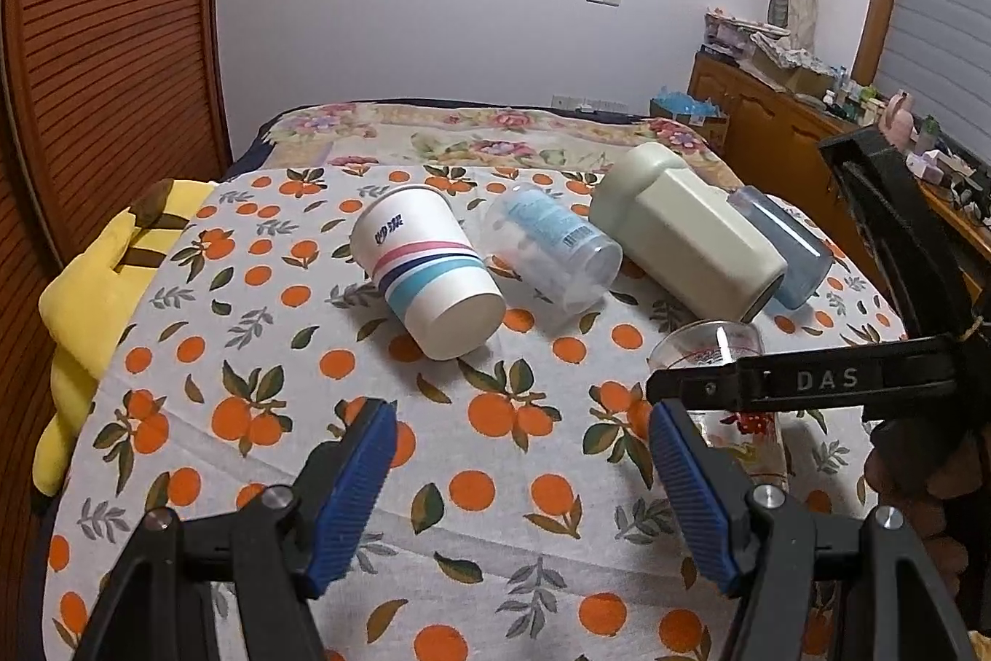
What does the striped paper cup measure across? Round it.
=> It measures about 5 centimeters.
